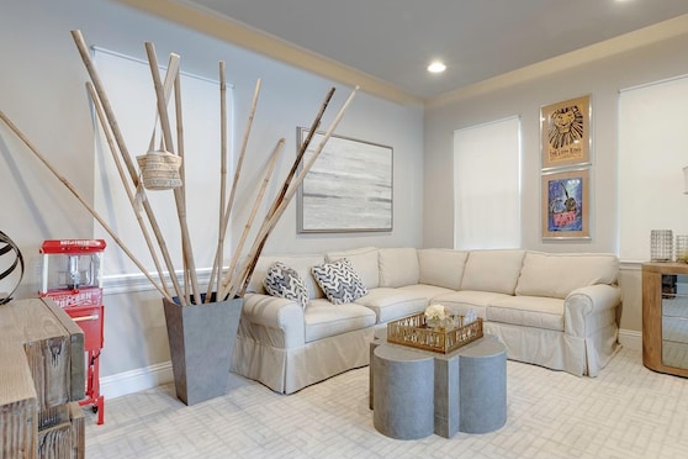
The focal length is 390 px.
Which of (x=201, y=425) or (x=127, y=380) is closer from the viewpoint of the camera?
(x=201, y=425)

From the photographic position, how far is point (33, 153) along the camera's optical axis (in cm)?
234

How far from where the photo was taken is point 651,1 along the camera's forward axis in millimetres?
2755

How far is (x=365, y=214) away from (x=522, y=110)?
79.0 inches

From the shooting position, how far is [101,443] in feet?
6.70

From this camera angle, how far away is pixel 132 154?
2721mm

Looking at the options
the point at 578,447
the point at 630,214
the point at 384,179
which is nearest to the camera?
the point at 578,447

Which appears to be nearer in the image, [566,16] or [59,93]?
[59,93]

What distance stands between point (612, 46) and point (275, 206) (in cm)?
342

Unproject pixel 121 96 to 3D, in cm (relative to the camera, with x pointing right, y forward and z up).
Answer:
(-152, 267, 91)

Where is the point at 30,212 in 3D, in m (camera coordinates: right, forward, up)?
(-1.88, 2.34, 0.10)

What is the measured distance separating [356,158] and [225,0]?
1.95 metres

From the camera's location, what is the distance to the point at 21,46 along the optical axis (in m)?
2.32

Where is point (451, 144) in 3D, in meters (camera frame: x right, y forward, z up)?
(1.32, 4.78, 1.04)

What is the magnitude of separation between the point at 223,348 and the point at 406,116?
3.52 metres

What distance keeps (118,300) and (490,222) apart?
3.68 m

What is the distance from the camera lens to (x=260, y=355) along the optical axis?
2.84 metres

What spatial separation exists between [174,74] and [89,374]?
1767mm

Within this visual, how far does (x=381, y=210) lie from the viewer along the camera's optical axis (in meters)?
4.51

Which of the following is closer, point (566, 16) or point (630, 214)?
point (566, 16)

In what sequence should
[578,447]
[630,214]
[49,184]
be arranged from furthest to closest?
[630,214], [49,184], [578,447]

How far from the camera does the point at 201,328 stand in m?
2.47

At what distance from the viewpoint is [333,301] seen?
333 centimetres
